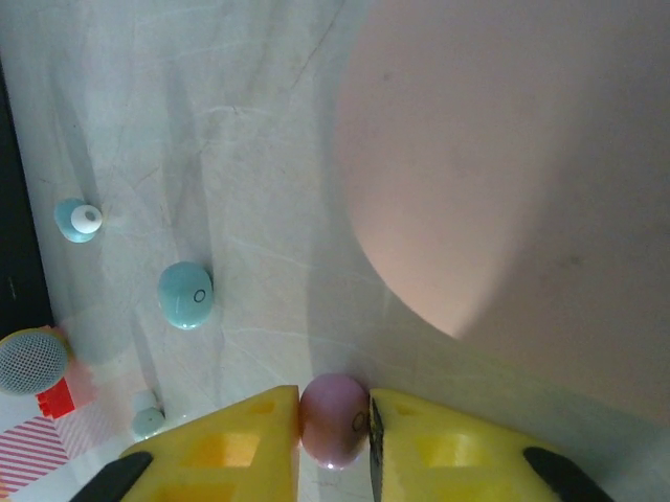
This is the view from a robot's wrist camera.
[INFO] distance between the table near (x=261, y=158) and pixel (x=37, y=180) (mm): 227
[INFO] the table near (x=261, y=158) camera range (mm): 96
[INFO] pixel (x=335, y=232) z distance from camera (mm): 86
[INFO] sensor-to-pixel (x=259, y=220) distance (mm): 103
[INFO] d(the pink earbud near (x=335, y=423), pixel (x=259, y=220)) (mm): 51
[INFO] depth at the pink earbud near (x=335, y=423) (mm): 84
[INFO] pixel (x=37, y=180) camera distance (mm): 251
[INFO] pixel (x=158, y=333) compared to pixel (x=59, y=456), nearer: pixel (x=158, y=333)
